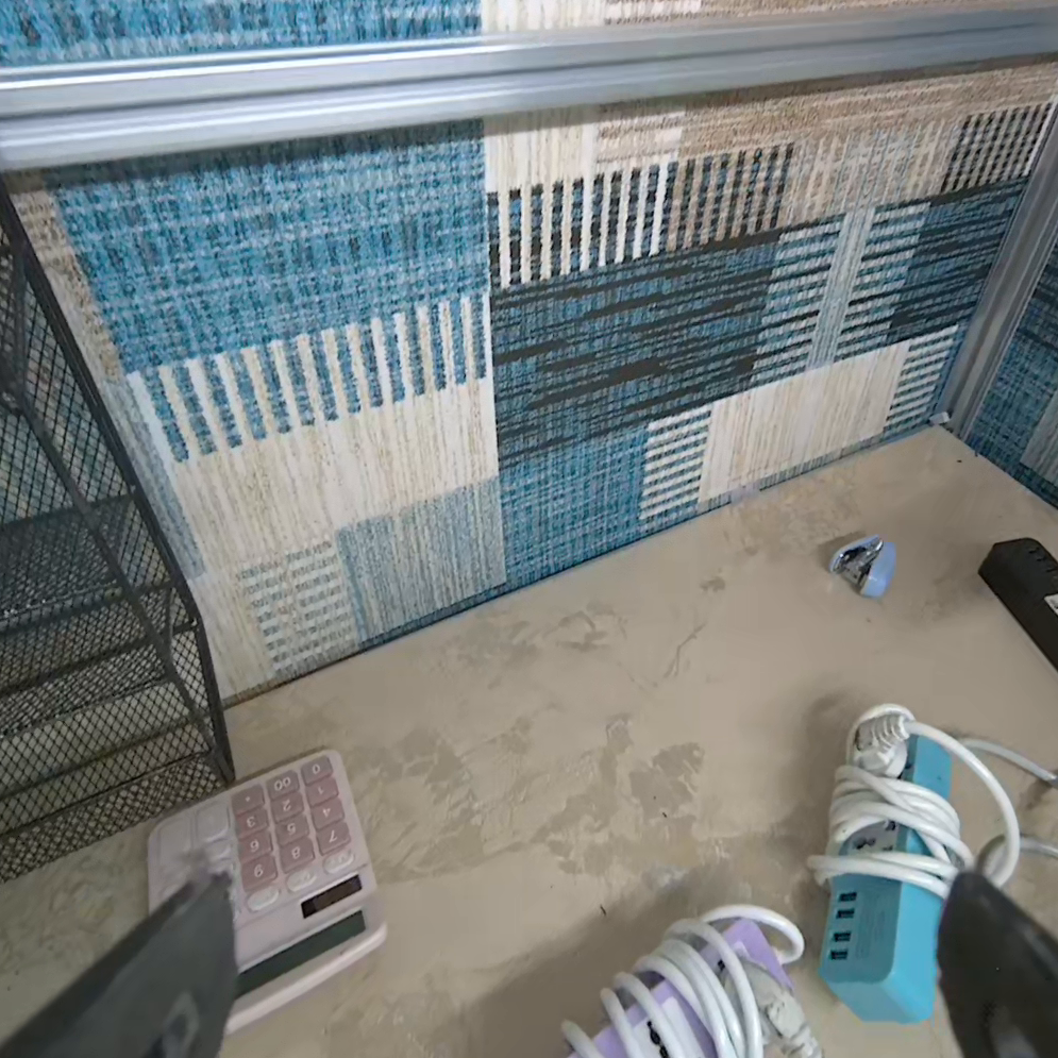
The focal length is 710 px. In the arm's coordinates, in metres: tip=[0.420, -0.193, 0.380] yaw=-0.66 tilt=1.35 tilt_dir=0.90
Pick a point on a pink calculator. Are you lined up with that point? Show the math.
Pink calculator: pixel (287, 874)
Spot straight below the gripper: below the picture
Offset right in the picture: about -0.166 m
Offset up in the picture: about 0.153 m
Picture right, in the arm's axes = (cos(yaw), sin(yaw)) = (cos(-0.66), sin(-0.66)) = (0.790, -0.613)
Picture up, in the arm's axes = (-sin(yaw), cos(yaw)) = (0.613, 0.790)
Move = offset right * picture right + offset up * picture up = -0.166 * (0.790, -0.613) + 0.153 * (0.613, 0.790) = (-0.037, 0.223) m
Goal = tip + move = (0.420, -0.193) + (-0.037, 0.223) = (0.383, 0.030) m
Length of the move = sqrt((-0.037)^2 + 0.223^2) = 0.226 m
Lined up (within 0.02 m)? 0.226 >= 0.02, so no
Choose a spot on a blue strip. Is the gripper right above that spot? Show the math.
Blue strip: pixel (886, 929)
Spot straight below the gripper: below the picture
Offset right in the picture: about 0.165 m
Offset up in the picture: about 0.112 m
Picture right, in the arm's axes = (cos(yaw), sin(yaw)) = (cos(-0.66), sin(-0.66)) = (0.790, -0.613)
Picture up, in the arm's axes = (-sin(yaw), cos(yaw)) = (0.613, 0.790)
Move = offset right * picture right + offset up * picture up = 0.165 * (0.790, -0.613) + 0.112 * (0.613, 0.790) = (0.199, -0.013) m
Goal = tip + move = (0.420, -0.193) + (0.199, -0.013) = (0.619, -0.206) m
Length of the move = sqrt(0.199^2 + (-0.013)^2) = 0.199 m
Lined up (within 0.02 m)? 0.199 >= 0.02, so no
